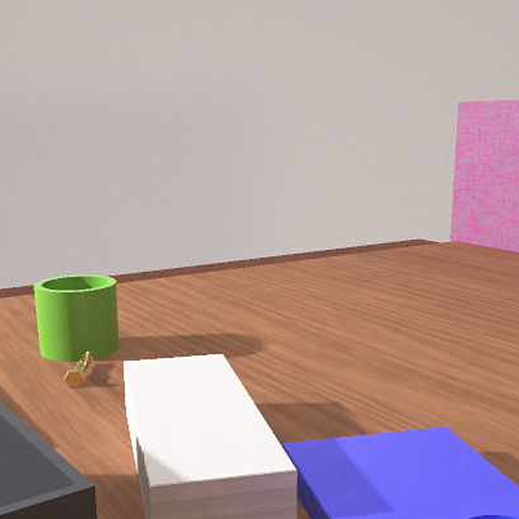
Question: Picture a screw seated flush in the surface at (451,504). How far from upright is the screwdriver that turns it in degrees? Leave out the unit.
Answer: 0

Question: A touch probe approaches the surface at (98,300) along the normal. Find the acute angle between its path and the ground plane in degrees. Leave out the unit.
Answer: 0

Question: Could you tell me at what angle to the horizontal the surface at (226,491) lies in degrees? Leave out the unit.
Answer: 90

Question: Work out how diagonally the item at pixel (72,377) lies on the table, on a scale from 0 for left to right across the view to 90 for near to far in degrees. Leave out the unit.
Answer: 88

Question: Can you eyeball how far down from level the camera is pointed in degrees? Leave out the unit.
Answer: 11

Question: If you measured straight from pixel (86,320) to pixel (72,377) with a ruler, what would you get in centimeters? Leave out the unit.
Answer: 5

